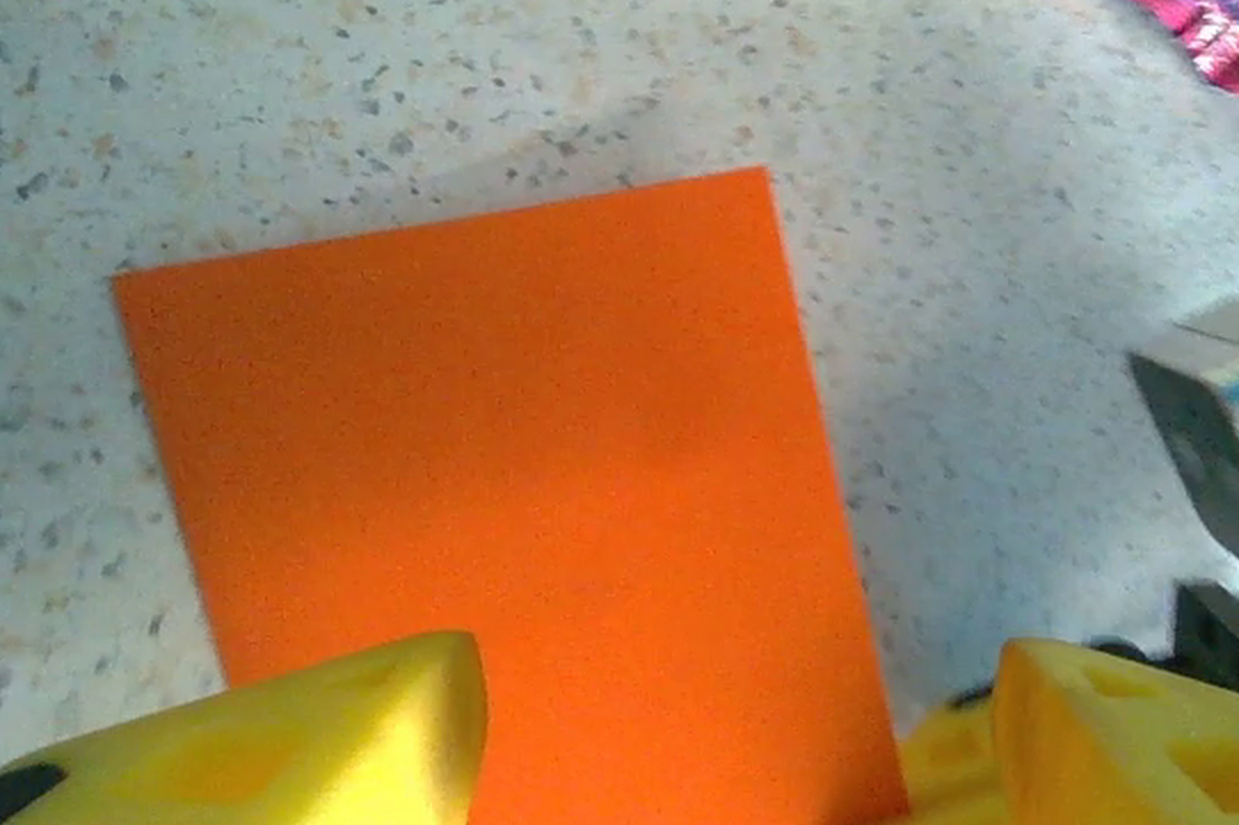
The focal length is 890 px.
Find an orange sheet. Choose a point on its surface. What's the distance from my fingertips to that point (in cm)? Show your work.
Where the fingertips would meet: at (736, 684), depth ≈ 9.3 cm
Orange sheet: at (529, 428), depth ≈ 14.1 cm
Ahead = object depth - fingertip depth = 14.1 - 9.3 = 4.8 cm
Right of the fingertips ≈ -3.2 cm
Down from the fingertips ≈ -2.3 cm
Distance = √(ahead² + right² + down²) = √(4.8² + (-3.2)² + (-2.3)²) = 6.2 cm
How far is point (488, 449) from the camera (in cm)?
13.8
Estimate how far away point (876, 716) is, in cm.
16.1
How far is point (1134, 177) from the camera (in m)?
0.269
